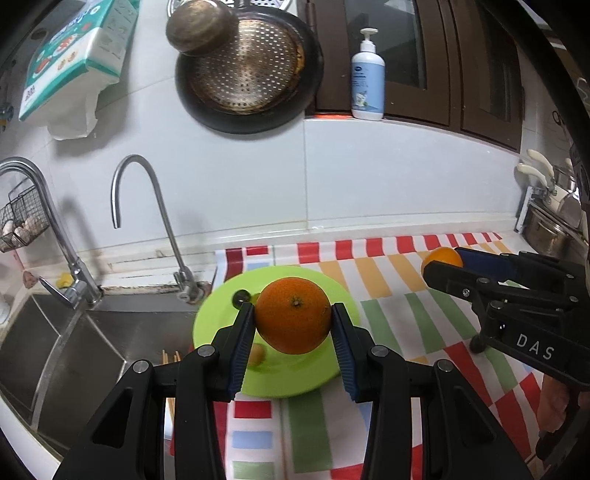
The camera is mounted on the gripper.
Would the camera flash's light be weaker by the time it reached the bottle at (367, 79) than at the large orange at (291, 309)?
yes

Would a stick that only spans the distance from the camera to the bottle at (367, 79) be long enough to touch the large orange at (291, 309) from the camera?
yes

